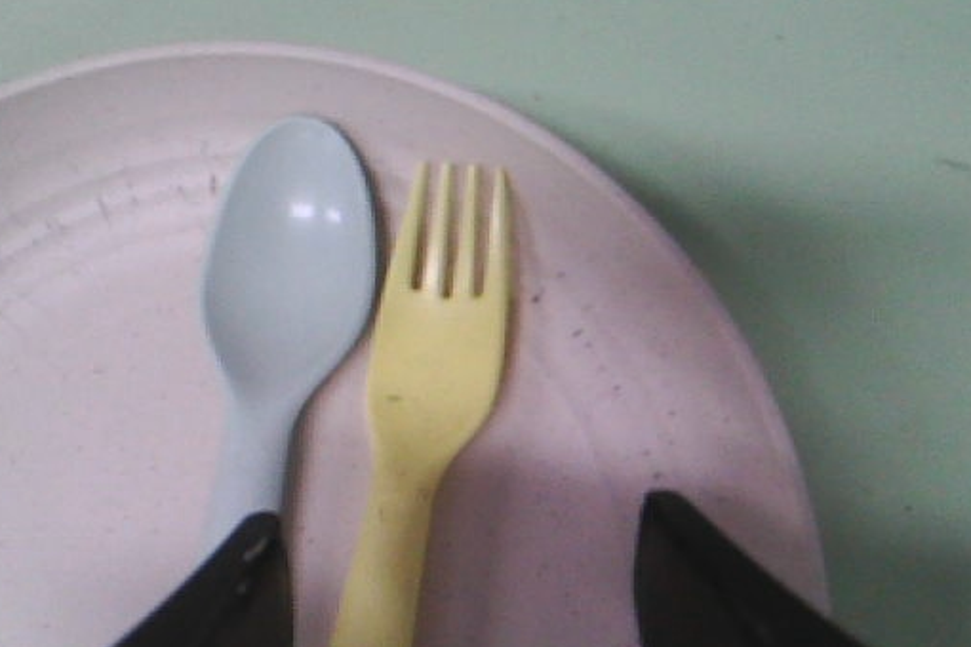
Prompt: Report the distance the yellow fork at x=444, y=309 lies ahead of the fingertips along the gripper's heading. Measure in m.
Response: 0.071

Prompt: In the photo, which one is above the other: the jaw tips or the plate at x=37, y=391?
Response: the plate at x=37, y=391

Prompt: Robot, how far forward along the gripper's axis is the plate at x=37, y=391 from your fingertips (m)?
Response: 0.067

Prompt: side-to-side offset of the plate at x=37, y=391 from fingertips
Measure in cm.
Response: left by 8.4

